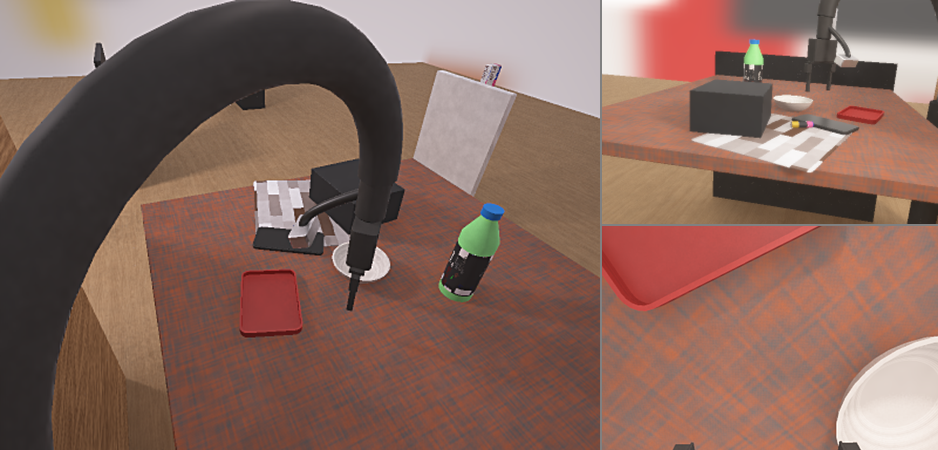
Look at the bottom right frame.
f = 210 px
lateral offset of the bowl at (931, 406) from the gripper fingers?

0.123 metres to the right

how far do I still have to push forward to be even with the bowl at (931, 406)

0.044 metres

